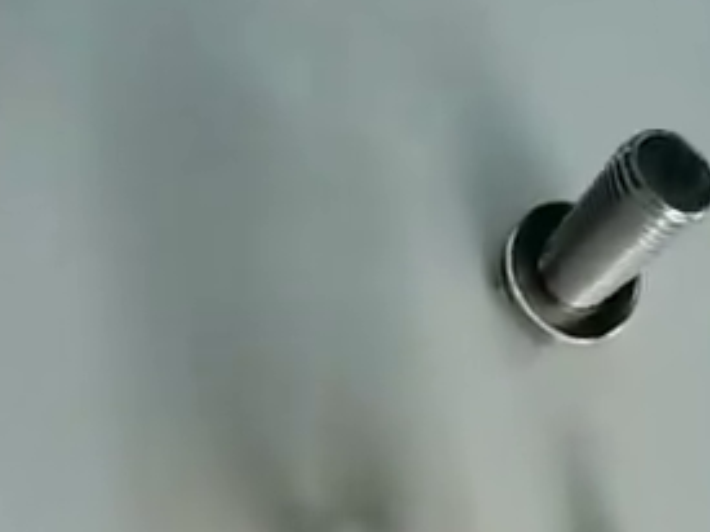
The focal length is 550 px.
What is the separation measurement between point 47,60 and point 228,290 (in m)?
0.126

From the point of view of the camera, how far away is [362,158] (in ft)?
0.515

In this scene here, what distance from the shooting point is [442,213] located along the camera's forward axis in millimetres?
151

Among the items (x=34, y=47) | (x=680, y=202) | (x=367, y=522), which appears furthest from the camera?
(x=34, y=47)

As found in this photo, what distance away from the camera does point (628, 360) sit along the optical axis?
136 mm

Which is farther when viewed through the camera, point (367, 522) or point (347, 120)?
point (347, 120)

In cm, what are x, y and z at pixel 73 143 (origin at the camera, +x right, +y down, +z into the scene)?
(-9.2, -4.3, 16.2)

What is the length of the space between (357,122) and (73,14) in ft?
0.432

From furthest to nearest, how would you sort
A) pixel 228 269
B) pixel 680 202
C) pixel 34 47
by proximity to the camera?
1. pixel 34 47
2. pixel 228 269
3. pixel 680 202

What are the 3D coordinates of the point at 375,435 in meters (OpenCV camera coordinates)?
(0.005, 0.041, 0.129)

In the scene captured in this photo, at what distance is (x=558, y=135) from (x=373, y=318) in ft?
0.275

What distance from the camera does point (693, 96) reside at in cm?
17.1

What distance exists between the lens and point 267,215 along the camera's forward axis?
151mm

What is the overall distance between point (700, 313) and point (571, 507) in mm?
70

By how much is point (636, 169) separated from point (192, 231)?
0.374 feet

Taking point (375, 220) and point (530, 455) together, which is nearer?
point (530, 455)

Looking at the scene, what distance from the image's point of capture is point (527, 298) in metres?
0.124

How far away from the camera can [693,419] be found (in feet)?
0.425

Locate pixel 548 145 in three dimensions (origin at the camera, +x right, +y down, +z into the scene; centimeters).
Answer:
(5.9, -3.8, 16.0)

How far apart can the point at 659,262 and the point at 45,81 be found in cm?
21.6

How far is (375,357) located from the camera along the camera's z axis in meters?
0.136

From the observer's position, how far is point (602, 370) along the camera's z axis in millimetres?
135
